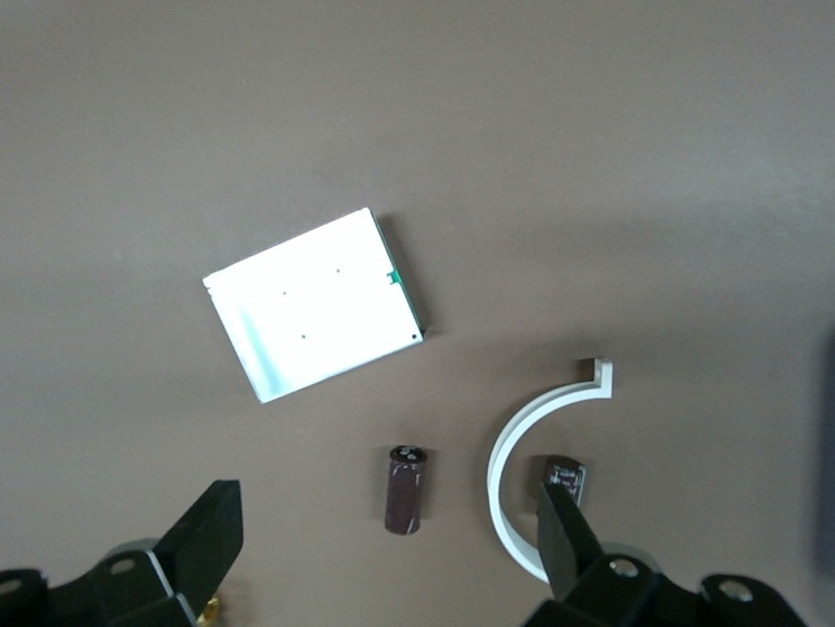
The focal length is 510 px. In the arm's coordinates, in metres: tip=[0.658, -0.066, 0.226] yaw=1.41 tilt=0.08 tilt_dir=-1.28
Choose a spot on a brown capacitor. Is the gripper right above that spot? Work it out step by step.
Brown capacitor: pixel (407, 460)
Where the gripper would land: (430, 361)
Offset right in the picture ≈ -0.018 m
Offset up in the picture ≈ -0.073 m
Picture right, in the arm's axes = (cos(yaw), sin(yaw)) = (cos(1.41), sin(1.41)) = (0.160, 0.987)
Picture up, in the arm's axes = (-sin(yaw), cos(yaw)) = (-0.987, 0.160)
Move = offset right × picture right + offset up × picture up = -0.018 × (0.160, 0.987) + (-0.073) × (-0.987, 0.160) = (0.069, -0.029) m
New position = tip + move = (0.658, -0.066) + (0.069, -0.029) = (0.727, -0.095) m
Distance to move = √(0.069² + (-0.029)²) = 0.075 m
Lined up (within 0.02 m)? 0.075 ≥ 0.02, so no
